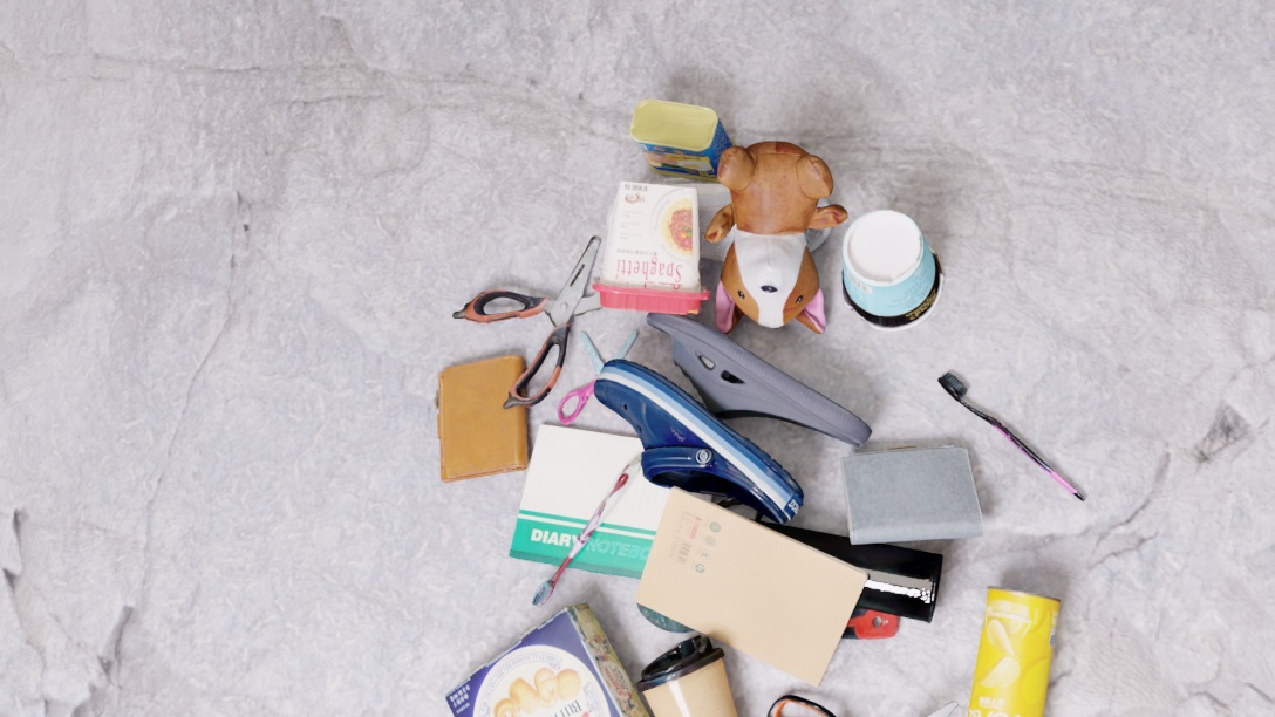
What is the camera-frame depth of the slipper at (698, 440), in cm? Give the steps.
Opposite edges: (596, 377), (789, 521)
Real size parallel to the image plane ≈ 24.3 cm
Apparent size = sqrt((789 - 596)^2 + (521 - 377)^2) = 241 px
Focal length ≈ 1080 px
Depth = focal length * real size / apparent size = 1080 * 24.3 / 241 = 108.9 cm
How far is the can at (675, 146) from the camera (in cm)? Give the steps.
Opposite edges: (633, 139), (731, 139)
Real size parallel to the image plane ≈ 10.8 cm
Apparent size = 731 - 633 = 98 px
Depth = focal length * real size / apparent size = 1080 * 10.8 / 98 = 119.0 cm
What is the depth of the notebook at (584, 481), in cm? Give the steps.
Opposite edges: (523, 484), (662, 512)
Real size parallel to the image plane ≈ 15.2 cm
Apparent size = sqrt((662 - 523)^2 + (512 - 484)^2) = 142 px
Depth = focal length * real size / apparent size = 1080 * 15.2 / 142 = 115.6 cm
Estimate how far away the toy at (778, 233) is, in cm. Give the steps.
Opposite edges: (776, 141), (776, 328)
Real size parallel to the image plane ≈ 18.9 cm
Apparent size = 328 - 141 = 187 px
Depth = focal length * real size / apparent size = 1080 * 18.9 / 187 = 109.2 cm
